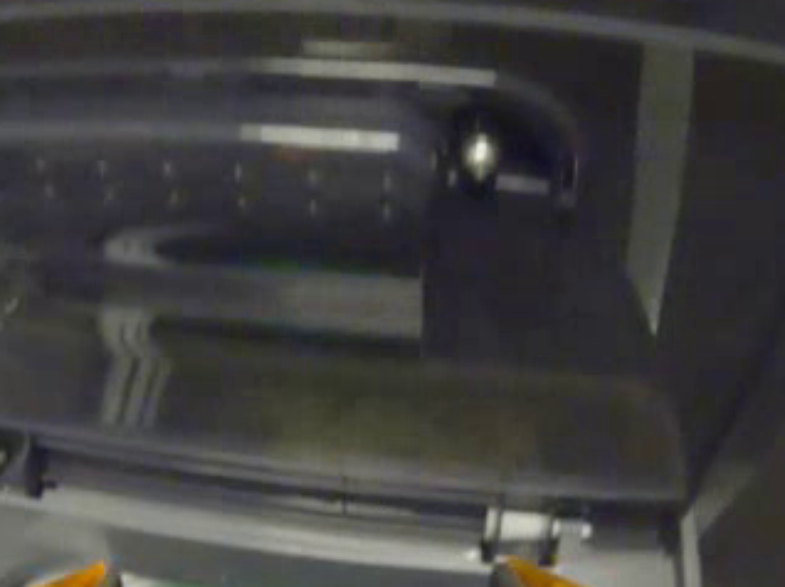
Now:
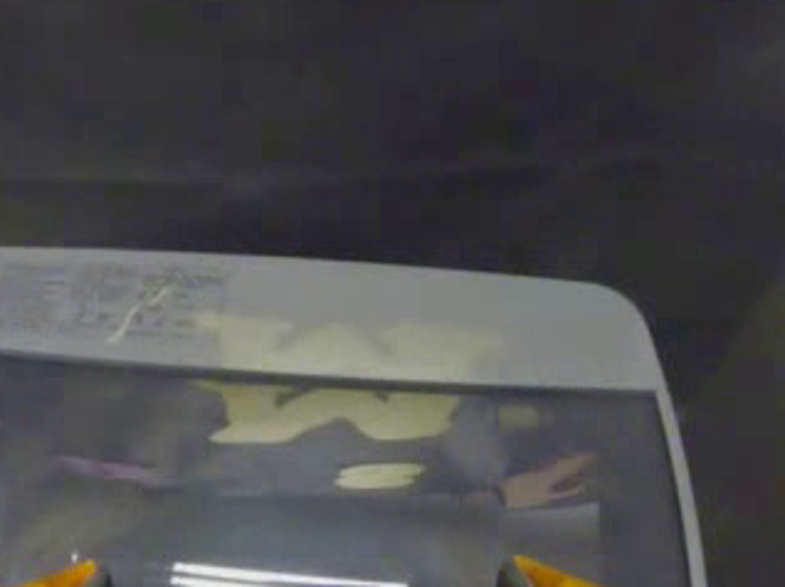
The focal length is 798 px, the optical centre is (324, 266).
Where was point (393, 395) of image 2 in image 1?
moved
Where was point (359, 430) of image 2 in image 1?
moved
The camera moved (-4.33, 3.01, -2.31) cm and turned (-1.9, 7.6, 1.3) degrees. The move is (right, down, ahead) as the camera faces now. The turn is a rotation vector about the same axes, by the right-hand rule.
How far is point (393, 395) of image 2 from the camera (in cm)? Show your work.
Match in image 1: it moved, so can't triangulate
Estimated depth ~ 32.3 cm
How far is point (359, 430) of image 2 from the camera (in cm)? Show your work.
Match in image 1: it moved, so can't triangulate
Estimated depth ~ 32.0 cm
